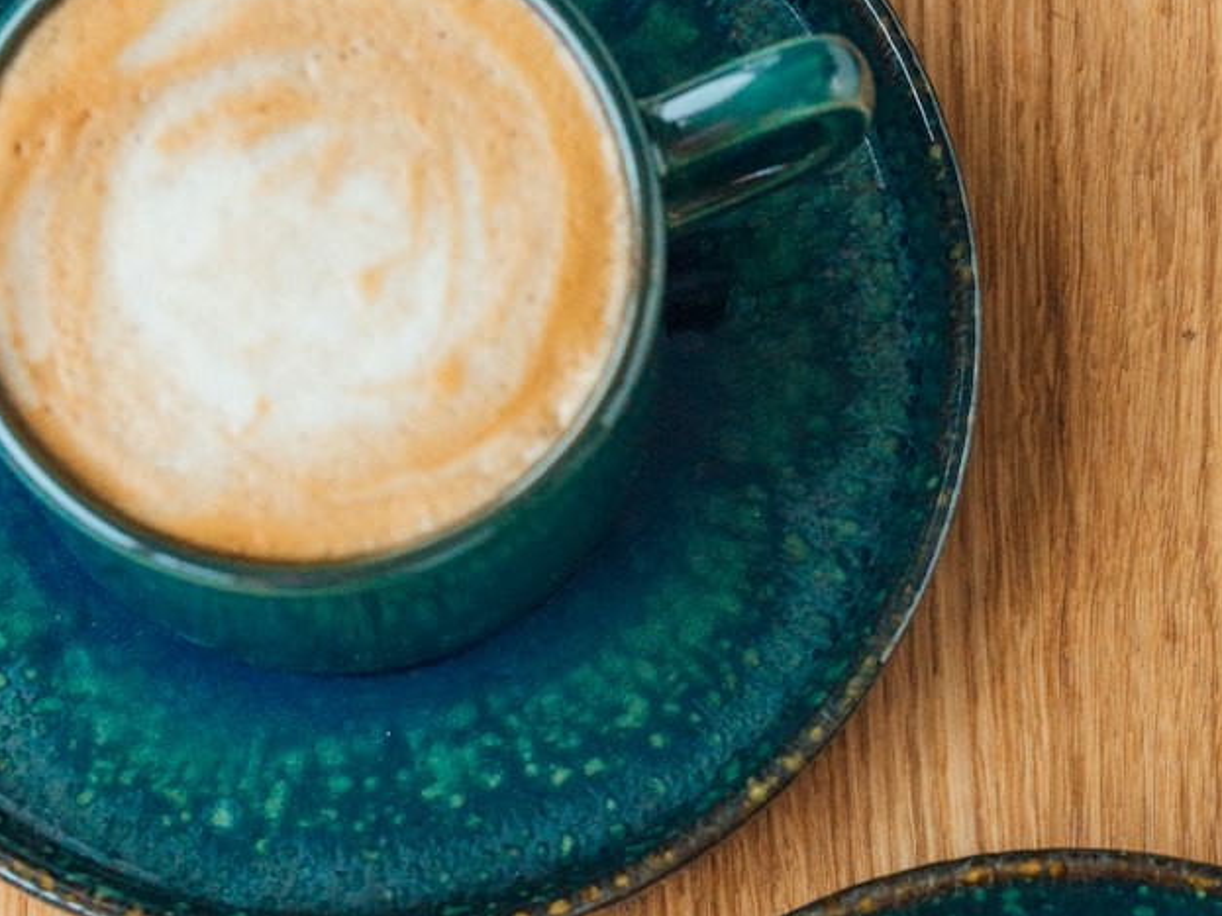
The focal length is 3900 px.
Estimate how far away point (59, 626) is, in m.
0.461
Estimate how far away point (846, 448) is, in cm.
46.6
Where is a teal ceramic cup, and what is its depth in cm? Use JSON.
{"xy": [550, 493], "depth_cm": 43.3}
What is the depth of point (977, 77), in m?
0.499
